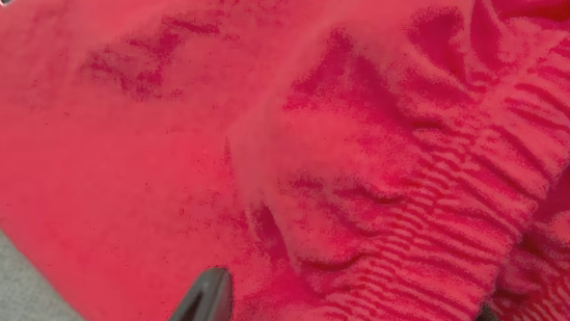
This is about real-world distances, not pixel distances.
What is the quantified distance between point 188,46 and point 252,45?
0.065ft

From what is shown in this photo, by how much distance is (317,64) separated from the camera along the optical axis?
0.102 meters

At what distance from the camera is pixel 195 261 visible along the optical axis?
127mm

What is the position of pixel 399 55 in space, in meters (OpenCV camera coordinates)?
(0.021, -0.019, 0.095)

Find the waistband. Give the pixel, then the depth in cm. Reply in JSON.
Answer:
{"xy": [478, 211], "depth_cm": 8.4}

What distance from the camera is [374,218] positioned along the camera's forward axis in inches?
3.58

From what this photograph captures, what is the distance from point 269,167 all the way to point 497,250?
4.6 cm

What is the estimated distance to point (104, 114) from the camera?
163mm

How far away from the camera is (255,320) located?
10.5cm

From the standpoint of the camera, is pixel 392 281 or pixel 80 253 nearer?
pixel 392 281

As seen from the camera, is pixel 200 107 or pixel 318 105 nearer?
pixel 318 105

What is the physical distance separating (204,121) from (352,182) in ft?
0.215

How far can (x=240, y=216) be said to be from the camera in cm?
12.6

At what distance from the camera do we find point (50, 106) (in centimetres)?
17.4

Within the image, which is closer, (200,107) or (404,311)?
(404,311)

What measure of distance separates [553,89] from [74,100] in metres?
0.139

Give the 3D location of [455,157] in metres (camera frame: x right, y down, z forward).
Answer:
(0.030, 0.000, 0.089)

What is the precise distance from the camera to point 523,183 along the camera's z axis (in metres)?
0.083
